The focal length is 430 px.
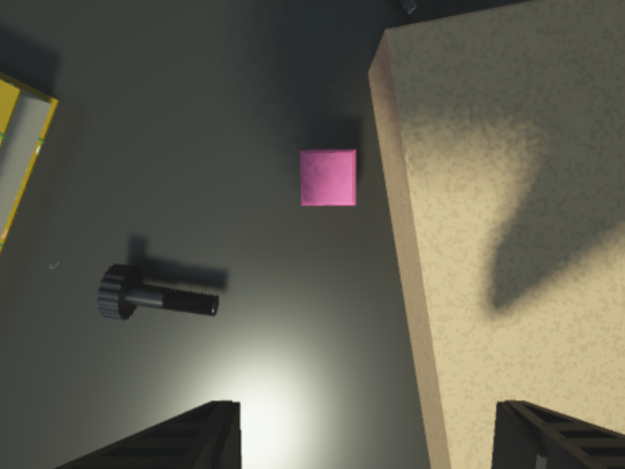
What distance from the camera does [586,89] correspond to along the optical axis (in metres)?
0.103

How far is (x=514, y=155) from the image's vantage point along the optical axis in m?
0.106

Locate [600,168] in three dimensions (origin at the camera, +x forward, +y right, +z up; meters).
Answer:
(0.105, 0.072, 0.016)

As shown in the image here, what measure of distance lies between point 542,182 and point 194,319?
125 mm

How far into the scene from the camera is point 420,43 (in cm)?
10.3

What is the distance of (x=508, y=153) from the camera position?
10.6cm

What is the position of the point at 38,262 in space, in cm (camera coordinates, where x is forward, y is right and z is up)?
(16.1, -10.1, -1.1)

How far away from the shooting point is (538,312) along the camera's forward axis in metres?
0.111

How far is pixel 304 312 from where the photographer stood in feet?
0.525

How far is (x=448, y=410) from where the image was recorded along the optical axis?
4.54 inches

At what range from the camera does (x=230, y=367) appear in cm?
16.4

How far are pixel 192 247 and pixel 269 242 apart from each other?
28mm

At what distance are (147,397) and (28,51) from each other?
0.429 feet

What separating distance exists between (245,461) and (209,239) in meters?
0.091
